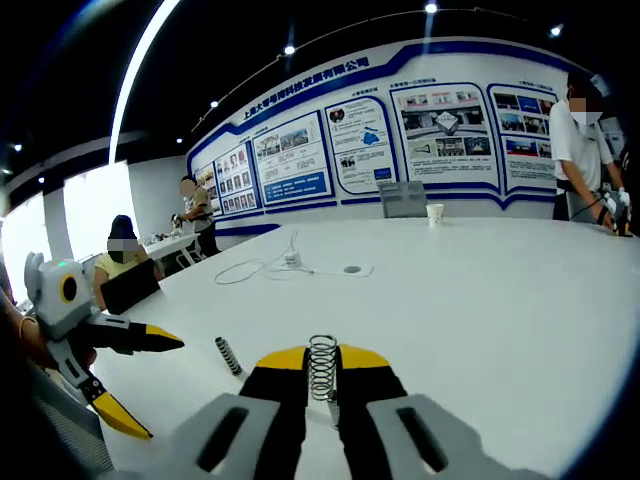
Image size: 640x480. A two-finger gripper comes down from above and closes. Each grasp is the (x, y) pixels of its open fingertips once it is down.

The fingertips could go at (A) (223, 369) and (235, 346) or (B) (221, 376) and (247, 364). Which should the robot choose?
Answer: A

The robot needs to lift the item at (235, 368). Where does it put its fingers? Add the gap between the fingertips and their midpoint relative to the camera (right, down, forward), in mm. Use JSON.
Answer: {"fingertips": [[224, 370], [233, 345]], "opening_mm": 49, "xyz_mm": [-119, 139, 221]}

